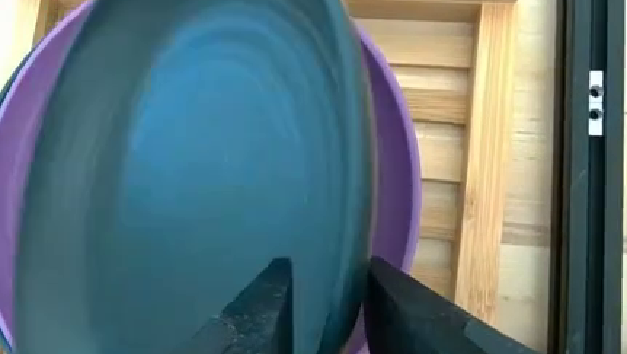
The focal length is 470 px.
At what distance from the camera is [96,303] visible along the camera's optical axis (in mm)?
179

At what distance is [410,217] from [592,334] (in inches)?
3.60

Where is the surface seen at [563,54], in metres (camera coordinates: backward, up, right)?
(-0.221, 0.055, 0.113)

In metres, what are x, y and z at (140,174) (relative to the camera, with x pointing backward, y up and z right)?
(-0.180, 0.001, -0.067)

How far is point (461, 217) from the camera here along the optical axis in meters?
0.21

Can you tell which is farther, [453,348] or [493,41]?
[493,41]

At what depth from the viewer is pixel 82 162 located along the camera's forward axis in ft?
0.64

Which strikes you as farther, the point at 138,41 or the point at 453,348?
the point at 138,41

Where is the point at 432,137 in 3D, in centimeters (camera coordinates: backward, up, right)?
(-22.5, 1.8, 5.5)

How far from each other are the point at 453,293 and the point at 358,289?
0.13m

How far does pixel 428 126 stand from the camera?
0.23m

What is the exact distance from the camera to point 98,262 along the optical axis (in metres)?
0.18

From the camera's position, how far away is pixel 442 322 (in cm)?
7.3

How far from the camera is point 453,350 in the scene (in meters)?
0.07

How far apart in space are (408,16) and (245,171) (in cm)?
13.0

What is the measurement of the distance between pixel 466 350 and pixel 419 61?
0.610 feet

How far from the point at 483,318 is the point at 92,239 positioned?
0.538 feet

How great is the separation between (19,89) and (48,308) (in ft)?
0.33

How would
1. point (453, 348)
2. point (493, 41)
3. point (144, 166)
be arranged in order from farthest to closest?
1. point (493, 41)
2. point (144, 166)
3. point (453, 348)

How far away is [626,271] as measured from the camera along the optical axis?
0.20m

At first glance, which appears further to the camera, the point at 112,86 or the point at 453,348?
the point at 112,86

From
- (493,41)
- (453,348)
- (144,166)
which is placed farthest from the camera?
(493,41)

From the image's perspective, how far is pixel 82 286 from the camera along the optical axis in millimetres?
183
